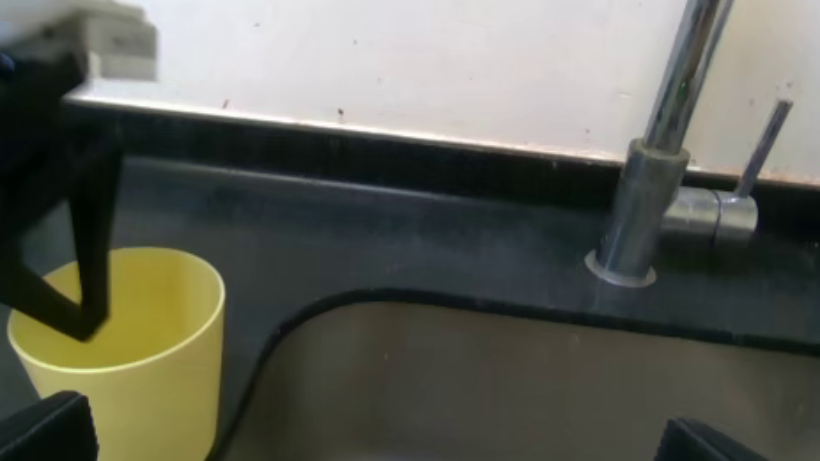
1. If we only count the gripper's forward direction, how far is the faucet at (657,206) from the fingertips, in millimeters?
~267mm
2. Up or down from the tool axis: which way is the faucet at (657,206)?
down
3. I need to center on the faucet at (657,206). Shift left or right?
right
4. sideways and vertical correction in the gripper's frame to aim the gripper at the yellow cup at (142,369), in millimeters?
left: 82mm, down: 60mm
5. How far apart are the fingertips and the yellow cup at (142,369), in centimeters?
~13.1cm
